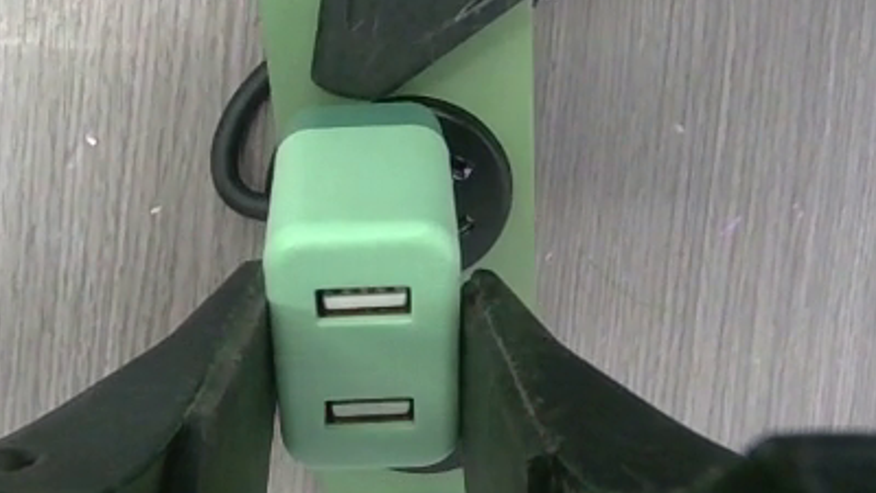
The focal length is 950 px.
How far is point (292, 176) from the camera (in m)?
0.134
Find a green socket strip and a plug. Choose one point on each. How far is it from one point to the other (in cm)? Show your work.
Green socket strip: at (480, 79), depth ≈ 16.3 cm
Plug: at (364, 218), depth ≈ 12.3 cm
Difference across the image ≈ 2.9 cm
Depth difference = 16.3 - 12.3 = 4.0 cm
Straight-line distance = √(difference across the image² + depth difference²) = √(2.9² + 4.0²) = 4.9 cm
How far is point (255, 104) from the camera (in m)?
0.225
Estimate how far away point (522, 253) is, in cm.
17.6
